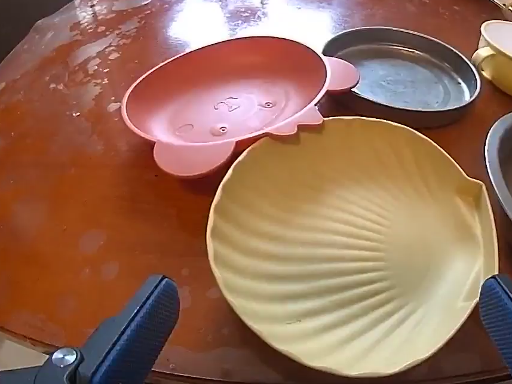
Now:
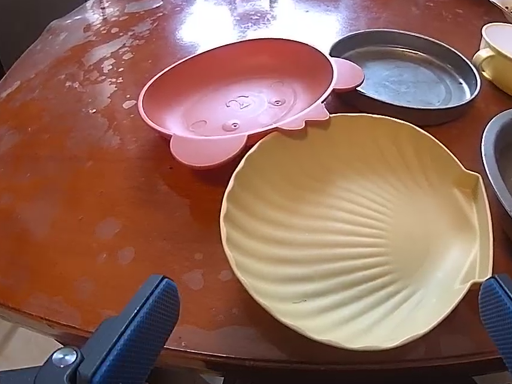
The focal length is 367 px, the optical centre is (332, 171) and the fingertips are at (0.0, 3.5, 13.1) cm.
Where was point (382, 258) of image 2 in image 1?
[381, 273]
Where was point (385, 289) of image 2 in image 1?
[384, 307]
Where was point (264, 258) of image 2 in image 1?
[255, 275]
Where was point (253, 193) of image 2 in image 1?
[242, 203]
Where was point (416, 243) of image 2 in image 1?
[416, 256]
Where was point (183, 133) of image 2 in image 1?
[168, 138]
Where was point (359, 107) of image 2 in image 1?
[354, 109]
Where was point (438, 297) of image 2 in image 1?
[441, 315]
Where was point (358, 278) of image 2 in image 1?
[355, 295]
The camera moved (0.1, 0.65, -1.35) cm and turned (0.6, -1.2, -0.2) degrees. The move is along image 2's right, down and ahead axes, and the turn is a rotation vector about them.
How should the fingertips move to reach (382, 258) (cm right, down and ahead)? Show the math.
Same point in image 1: (381, 273)
Lens distortion: small
Corrected for the turn = (381, 273) rotated by (-0.6, 1.2, 0.2) degrees = (389, 278)
Disparity in y = 278 - 258 = 20 px
Pixels from centre = 278 - 171 = 107 px
Depth = (focal length × move down - pixels from centre × move ahead) / disparity = (367 × 0.65 - 107 × (-1.35)) / 20 = (238.55 - (-144.45)) / 20 = 383 / 20 = 19.1 cm
Right of the camera ≈ 2.7 cm
Down from the camera ≈ 4.7 cm
From the fingertips = (right, down, depth) - fingertips = (2.7, 4.7, 19.1) - (0.0, 3.5, 13.1) = (2.7, 1.2, 6.0) cm
Between the fingers? no
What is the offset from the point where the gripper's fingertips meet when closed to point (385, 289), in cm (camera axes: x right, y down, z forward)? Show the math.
Same point in image 1: (384, 307)
Lens distortion: small
Corrected for the turn = (384, 307) rotated by (-0.6, 1.2, 0.2) degrees = (392, 312)
Disparity in y = 312 - 289 = 23 px
Pixels from centre = 312 - 171 = 141 px
Depth = (focal length × move down - pixels from centre × move ahead) / disparity = (367 × 0.65 - 141 × (-1.35)) / 23 = (238.55 - (-190.35)) / 23 = 428.9 / 23 = 18.6 cm
Right of the camera ≈ 2.8 cm
Down from the camera ≈ 6.3 cm
From the fingertips = (right, down, depth) - fingertips = (2.8, 6.3, 18.6) - (0.0, 3.5, 13.1) = (2.8, 2.8, 5.5) cm
Between the fingers? no
